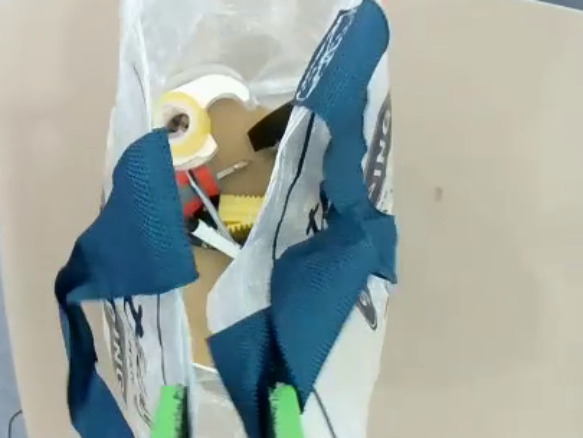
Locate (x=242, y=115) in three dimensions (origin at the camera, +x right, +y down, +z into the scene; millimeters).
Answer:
(-37, -79, 393)

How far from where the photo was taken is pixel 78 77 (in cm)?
37.9

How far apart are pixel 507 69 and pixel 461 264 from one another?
187 millimetres

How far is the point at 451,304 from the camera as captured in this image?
45.6cm

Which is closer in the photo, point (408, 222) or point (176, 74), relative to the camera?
point (176, 74)

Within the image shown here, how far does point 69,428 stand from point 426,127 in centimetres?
40.6

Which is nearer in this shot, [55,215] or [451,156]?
[55,215]

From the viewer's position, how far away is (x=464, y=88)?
1.452 feet

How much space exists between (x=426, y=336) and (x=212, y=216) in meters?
0.22

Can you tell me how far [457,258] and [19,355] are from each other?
15.36 inches

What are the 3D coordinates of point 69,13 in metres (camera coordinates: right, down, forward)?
(-0.174, -0.169, 0.372)

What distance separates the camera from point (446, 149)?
1.455ft

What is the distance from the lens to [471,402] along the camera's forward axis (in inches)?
18.47

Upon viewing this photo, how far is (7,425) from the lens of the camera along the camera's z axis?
1198mm

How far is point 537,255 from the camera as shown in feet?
1.54

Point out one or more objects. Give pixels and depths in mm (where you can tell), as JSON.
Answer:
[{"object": "navy strap", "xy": [315, 291]}, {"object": "tape roll", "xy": [192, 118], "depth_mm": 374}]

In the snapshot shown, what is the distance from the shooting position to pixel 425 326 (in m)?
0.45
